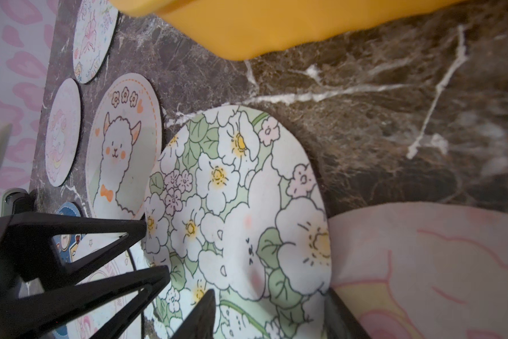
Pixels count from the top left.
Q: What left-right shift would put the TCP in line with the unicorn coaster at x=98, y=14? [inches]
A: 10.4 inches left to line up with the unicorn coaster at x=98, y=14.
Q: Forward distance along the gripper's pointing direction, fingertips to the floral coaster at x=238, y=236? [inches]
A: It's 1.3 inches.
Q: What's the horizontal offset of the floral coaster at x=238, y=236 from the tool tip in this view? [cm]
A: Looks like 2.4 centimeters left.
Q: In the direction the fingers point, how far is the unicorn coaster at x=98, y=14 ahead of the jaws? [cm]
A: Approximately 29.3 centimeters.
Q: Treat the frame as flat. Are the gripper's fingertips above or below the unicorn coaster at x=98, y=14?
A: In the frame, the gripper's fingertips are below the unicorn coaster at x=98, y=14.
